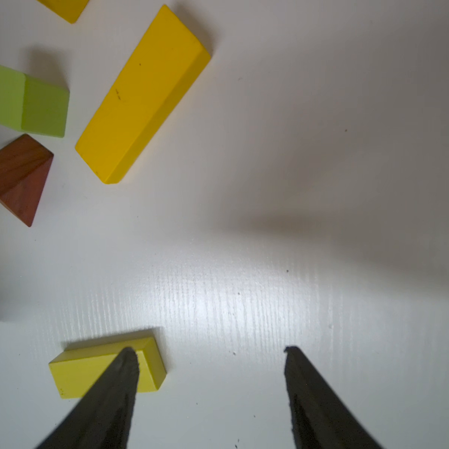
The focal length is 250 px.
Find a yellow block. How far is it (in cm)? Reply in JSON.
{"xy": [170, 58], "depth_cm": 12.7}
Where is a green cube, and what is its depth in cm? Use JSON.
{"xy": [25, 103], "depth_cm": 14.2}
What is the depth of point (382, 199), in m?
0.126
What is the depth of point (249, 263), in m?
0.149
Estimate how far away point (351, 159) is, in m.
0.127
